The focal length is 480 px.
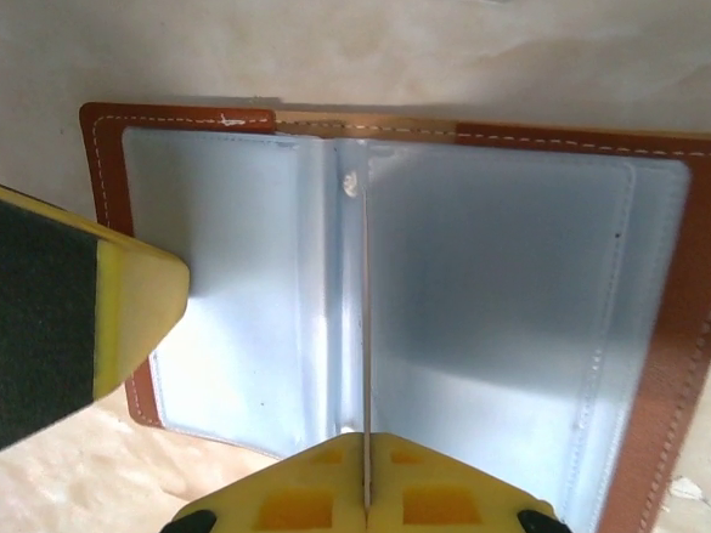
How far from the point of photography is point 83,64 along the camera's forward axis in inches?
5.18

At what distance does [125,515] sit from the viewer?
0.643ft

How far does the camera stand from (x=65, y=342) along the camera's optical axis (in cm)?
9.5

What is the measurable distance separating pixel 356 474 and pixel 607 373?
7.3 cm

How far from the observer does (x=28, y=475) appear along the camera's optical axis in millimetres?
208

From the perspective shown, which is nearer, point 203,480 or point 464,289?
point 464,289

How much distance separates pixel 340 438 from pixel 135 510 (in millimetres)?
154

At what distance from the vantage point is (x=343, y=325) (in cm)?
12.9

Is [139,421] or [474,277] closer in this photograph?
[474,277]

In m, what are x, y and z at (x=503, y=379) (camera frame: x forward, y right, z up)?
(0.122, 0.039, -0.029)

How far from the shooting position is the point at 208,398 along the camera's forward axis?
0.500 feet

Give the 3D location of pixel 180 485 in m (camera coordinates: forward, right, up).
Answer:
(0.178, -0.066, -0.082)

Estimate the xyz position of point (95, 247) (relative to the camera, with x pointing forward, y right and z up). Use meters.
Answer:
(0.096, -0.052, 0.004)

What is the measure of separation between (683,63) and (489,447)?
3.98 inches

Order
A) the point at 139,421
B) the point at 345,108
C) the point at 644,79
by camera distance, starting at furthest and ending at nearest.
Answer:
the point at 139,421
the point at 345,108
the point at 644,79

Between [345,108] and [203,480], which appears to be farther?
[203,480]

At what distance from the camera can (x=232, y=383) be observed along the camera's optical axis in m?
0.146

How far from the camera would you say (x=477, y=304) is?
0.118 metres

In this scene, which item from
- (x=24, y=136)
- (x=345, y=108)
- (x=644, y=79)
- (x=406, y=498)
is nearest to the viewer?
(x=406, y=498)

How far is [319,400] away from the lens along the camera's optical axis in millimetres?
138

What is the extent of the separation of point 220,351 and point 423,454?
8.2cm

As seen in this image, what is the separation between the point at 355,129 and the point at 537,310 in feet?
0.201

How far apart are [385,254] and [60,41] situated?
4.16 inches
